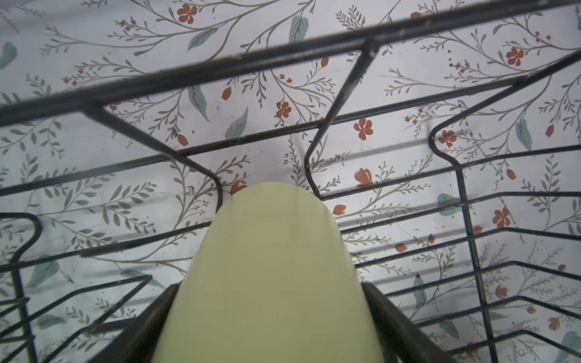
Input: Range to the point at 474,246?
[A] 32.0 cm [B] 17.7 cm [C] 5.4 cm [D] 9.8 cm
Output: [B]
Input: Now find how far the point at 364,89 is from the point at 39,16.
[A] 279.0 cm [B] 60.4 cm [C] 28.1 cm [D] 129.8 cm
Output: [C]
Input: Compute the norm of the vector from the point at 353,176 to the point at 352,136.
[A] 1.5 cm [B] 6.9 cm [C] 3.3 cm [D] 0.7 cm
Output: [C]
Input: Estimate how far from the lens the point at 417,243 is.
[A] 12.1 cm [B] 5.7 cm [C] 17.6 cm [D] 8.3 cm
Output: [C]
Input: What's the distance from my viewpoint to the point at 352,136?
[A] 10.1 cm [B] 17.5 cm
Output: [B]
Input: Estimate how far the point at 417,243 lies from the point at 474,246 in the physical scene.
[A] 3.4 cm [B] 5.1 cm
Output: [B]
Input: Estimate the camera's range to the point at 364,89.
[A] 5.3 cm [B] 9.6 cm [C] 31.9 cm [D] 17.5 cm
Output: [D]
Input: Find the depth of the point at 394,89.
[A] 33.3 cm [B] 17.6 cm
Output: [B]
